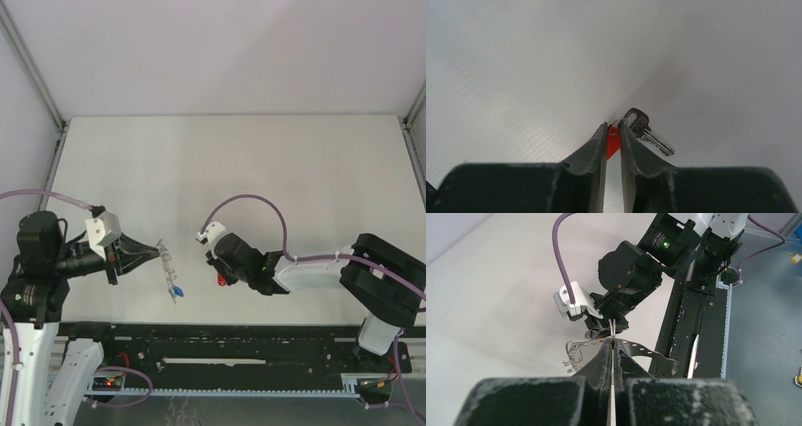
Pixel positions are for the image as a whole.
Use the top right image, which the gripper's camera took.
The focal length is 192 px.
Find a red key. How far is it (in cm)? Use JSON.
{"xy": [612, 146], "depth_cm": 15.8}
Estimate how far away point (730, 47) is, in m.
0.157
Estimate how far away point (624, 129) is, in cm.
13.2
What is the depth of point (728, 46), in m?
0.157
